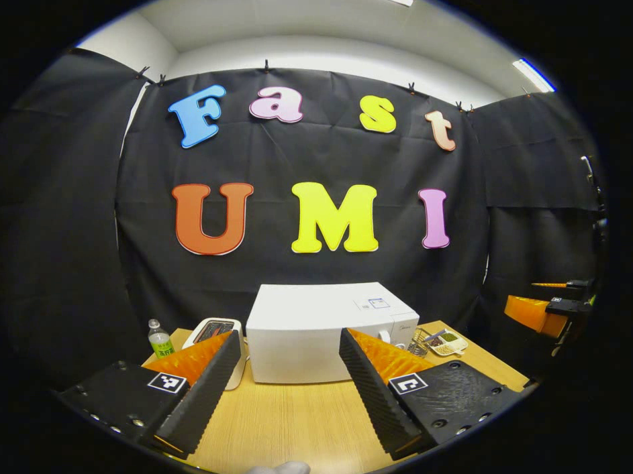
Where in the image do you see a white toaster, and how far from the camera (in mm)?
[212,328], 473 mm

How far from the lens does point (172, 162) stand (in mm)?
633

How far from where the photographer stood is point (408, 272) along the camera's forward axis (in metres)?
0.848

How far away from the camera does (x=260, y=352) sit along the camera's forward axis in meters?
0.389

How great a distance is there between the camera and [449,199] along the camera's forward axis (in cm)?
85.2

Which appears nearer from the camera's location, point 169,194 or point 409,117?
point 169,194

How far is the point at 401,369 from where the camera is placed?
3.26 inches

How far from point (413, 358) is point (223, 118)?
949 mm

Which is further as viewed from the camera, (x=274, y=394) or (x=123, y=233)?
(x=123, y=233)

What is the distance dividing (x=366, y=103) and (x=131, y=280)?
1.334m

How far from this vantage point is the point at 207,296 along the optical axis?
0.684 meters

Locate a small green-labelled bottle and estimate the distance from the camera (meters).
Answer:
[160,338], 0.361 meters

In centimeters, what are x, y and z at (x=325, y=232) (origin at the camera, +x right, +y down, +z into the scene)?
(3.6, -1.7, 80.4)

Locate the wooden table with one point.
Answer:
(284,423)

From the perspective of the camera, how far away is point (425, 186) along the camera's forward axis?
860 millimetres

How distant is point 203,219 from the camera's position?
683 millimetres

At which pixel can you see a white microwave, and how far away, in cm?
[311,329], 39.6 cm

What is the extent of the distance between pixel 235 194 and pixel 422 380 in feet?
2.516

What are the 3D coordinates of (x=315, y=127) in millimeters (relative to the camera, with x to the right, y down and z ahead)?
(5, -508, 776)

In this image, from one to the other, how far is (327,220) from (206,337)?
604 millimetres

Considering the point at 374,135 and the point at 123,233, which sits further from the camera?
the point at 374,135
